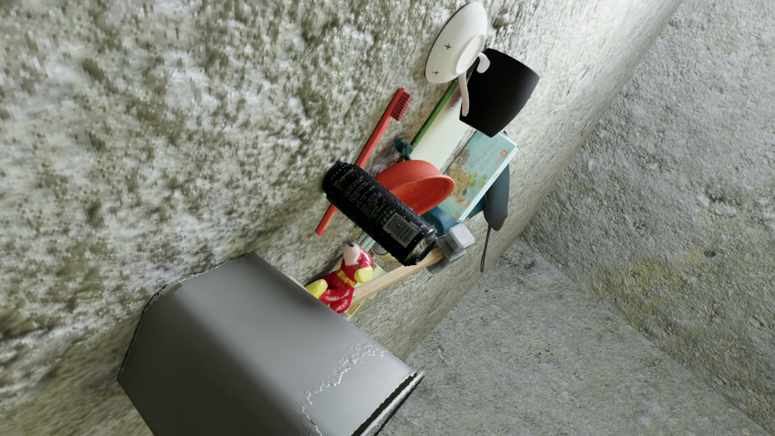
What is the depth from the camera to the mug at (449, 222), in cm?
111.1
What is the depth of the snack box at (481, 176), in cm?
101.7
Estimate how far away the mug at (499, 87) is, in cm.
74.5
